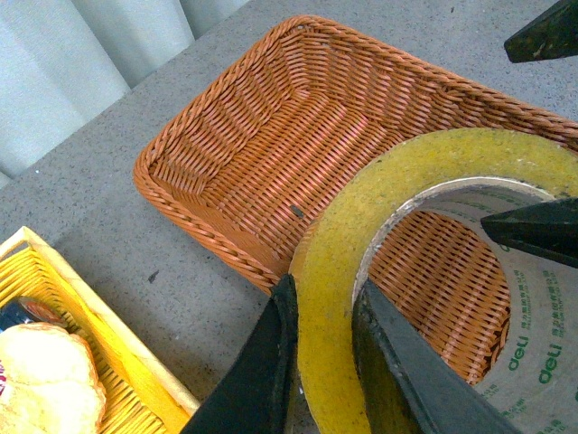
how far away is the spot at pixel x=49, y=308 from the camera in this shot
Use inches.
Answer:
Maybe 11 in.
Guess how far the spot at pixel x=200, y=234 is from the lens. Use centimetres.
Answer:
Depth: 25 cm.
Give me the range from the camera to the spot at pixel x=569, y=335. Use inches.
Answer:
Roughly 4 in.
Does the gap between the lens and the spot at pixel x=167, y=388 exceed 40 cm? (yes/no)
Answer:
no
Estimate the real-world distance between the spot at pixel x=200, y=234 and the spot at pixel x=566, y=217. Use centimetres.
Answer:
Roughly 21 cm in a straight line.
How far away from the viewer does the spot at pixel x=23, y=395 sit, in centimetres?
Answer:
The depth is 22 cm.
